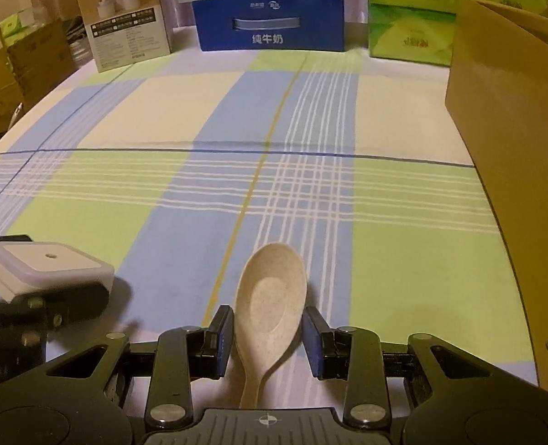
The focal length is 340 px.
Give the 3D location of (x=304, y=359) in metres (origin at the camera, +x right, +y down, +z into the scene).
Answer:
(0.014, 0.059, 0.140)

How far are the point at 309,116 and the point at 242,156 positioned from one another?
8.4 cm

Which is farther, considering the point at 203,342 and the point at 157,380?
the point at 203,342

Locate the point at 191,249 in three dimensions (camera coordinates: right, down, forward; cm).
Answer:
(-5.2, 1.7, 21.0)

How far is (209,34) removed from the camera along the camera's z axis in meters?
0.455

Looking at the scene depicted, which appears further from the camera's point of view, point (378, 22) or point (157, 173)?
point (378, 22)

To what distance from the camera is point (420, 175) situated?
0.800 feet

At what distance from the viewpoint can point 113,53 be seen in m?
0.459

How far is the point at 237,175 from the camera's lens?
0.259 metres

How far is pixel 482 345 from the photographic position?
147mm

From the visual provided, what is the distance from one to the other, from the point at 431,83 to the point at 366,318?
321 millimetres

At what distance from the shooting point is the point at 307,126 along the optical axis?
0.299 meters

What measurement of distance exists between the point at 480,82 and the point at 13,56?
1.197m

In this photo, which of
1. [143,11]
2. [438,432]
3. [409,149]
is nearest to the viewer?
[438,432]

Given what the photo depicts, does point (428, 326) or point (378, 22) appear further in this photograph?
point (378, 22)

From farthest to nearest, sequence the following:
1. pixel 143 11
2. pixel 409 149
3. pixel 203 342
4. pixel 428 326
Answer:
pixel 143 11
pixel 409 149
pixel 428 326
pixel 203 342

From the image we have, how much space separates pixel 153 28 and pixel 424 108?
0.411m

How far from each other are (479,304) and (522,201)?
0.223 ft

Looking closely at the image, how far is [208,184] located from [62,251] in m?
0.120

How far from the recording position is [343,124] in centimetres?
29.8

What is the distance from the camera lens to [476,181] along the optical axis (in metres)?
0.237

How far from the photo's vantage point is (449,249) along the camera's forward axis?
0.194 meters

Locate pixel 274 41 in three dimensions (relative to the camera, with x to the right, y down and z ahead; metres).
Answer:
(0.002, -0.262, 0.445)
